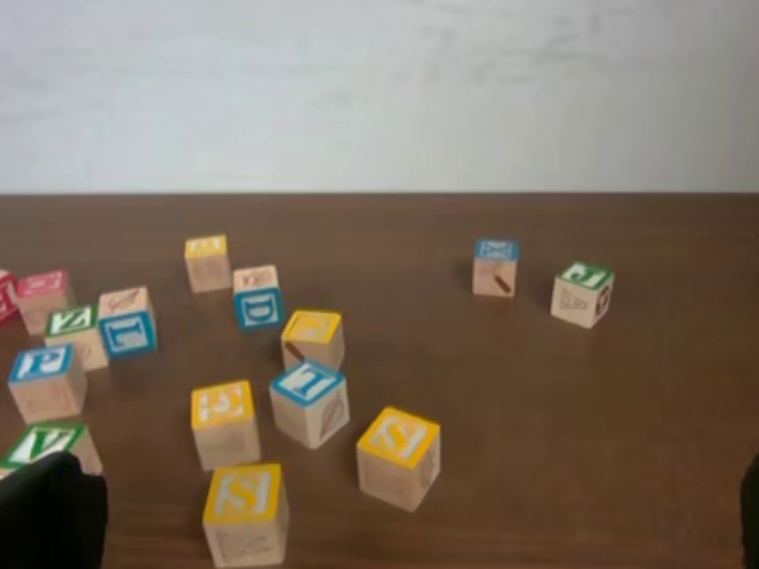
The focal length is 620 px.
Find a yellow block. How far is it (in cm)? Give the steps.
Location: (241, 503)
Endpoints: (209, 494), (278, 494)
Span in the image = 278 - 209 = 69 px
Physical span ≈ 3.0 cm
Distance from the camera = focal length × physical span / span in the image = 620 × 3.0 / 69 = 27.0 cm
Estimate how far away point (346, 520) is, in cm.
30.0
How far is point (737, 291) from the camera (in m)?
0.474
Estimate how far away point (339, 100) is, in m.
0.611
